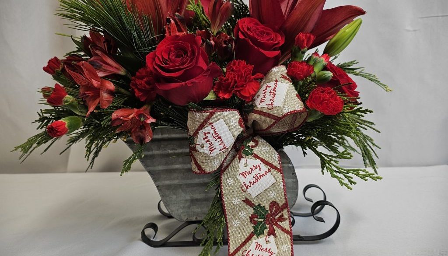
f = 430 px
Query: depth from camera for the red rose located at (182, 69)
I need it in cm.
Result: ~43 cm.
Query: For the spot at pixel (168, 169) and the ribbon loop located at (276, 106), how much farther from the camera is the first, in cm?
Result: ~8 cm.
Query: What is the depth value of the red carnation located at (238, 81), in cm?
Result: ~45 cm.
